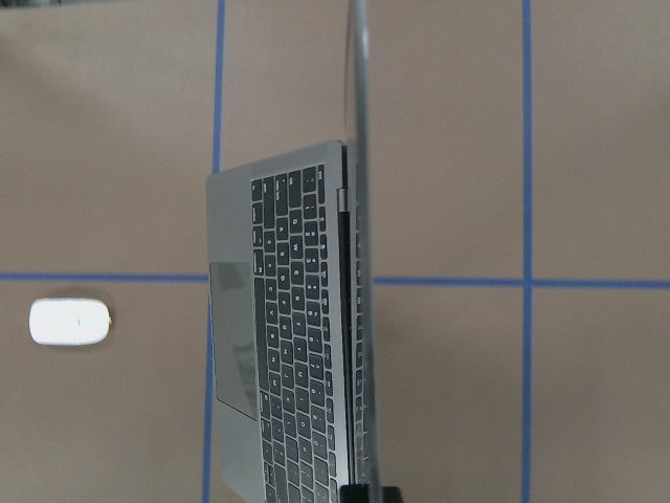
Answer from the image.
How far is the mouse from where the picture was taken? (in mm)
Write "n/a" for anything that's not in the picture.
661 mm
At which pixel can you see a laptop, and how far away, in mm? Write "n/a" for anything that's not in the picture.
(x=284, y=326), 305 mm
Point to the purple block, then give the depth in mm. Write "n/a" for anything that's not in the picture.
n/a
